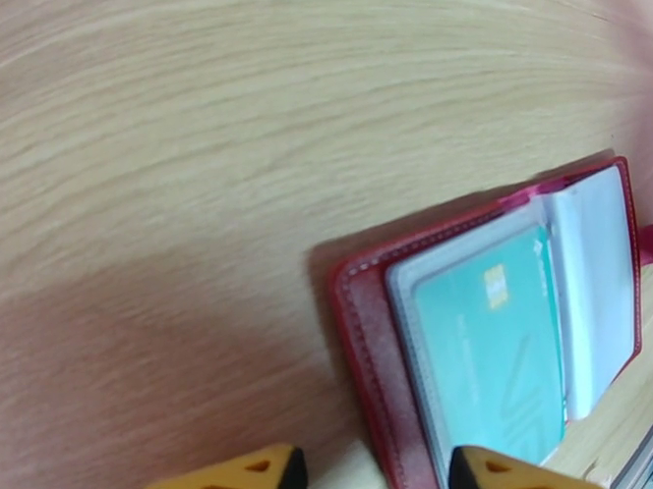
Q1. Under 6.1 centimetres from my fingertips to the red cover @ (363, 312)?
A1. yes

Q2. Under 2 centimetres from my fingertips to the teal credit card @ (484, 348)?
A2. no

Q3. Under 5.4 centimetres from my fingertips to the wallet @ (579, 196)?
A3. no

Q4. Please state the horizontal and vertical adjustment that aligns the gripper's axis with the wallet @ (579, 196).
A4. right: 7.3 centimetres, up: 4.3 centimetres

